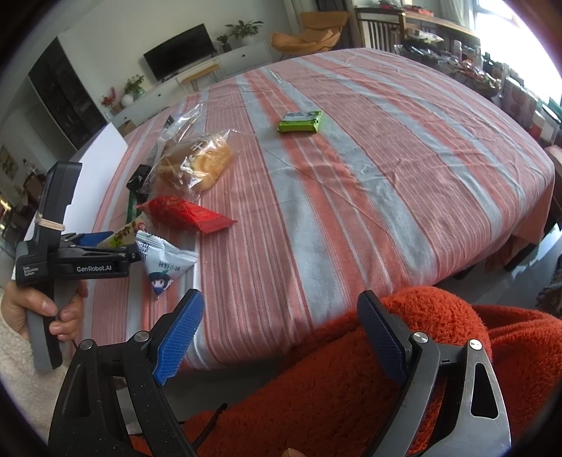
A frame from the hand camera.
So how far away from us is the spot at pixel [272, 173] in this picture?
About 23.1 centimetres
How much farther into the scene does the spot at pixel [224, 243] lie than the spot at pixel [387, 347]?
About 12.6 centimetres
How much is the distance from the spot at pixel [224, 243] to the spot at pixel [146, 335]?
About 13.3 centimetres
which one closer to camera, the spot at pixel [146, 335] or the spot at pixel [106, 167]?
The spot at pixel [146, 335]
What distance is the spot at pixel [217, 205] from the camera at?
About 22.6 centimetres
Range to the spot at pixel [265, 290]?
About 16.2 centimetres
